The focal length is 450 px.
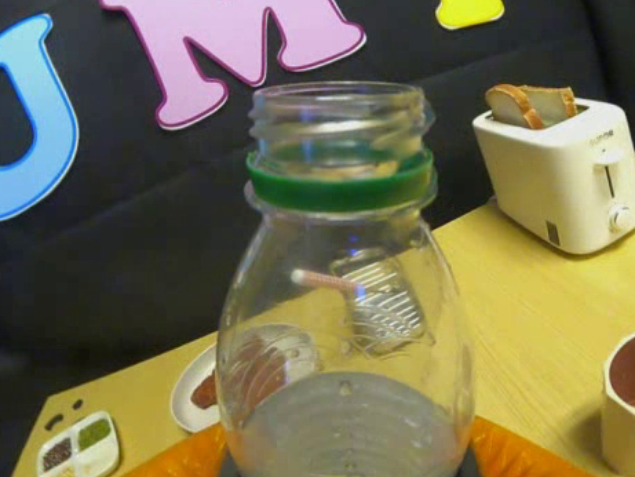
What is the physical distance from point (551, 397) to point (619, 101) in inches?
37.22

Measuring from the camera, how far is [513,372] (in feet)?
1.17

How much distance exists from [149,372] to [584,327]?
0.59 metres

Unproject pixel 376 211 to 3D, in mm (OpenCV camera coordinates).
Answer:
(10, -5, 76)

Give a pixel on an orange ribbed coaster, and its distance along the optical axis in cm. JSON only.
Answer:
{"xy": [528, 473], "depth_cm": 8.8}

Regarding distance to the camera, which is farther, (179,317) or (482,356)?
(179,317)

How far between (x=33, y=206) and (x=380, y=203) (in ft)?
2.27

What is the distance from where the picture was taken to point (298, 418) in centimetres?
8.2

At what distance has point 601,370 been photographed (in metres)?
0.31

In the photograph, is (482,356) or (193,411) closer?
(482,356)

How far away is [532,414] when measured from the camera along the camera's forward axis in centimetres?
30.6

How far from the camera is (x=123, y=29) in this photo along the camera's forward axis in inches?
22.46

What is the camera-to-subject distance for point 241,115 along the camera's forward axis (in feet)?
2.12

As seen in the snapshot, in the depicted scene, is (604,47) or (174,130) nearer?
(174,130)

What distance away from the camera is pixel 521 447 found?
0.334 ft

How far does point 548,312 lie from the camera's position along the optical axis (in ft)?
1.34

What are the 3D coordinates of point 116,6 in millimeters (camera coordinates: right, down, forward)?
(-318, -404, 556)

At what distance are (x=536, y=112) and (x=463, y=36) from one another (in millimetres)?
361
